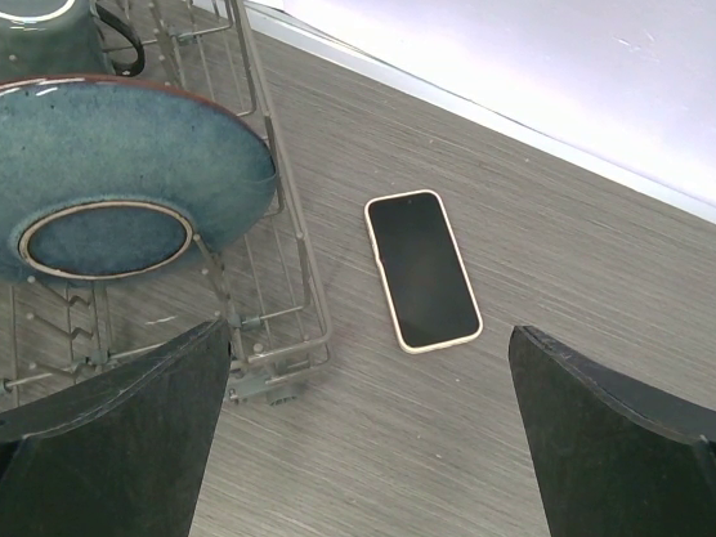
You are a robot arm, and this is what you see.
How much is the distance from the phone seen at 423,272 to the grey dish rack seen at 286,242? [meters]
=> About 0.127 meters apart.
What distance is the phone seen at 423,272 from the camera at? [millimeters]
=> 455 millimeters from the camera.
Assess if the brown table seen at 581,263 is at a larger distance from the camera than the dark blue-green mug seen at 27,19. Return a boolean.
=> true
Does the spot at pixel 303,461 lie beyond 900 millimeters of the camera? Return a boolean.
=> false
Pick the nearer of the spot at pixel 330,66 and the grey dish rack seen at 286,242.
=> The grey dish rack seen at 286,242 is closest.
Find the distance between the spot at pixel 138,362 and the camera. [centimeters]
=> That's 11.0 centimeters.
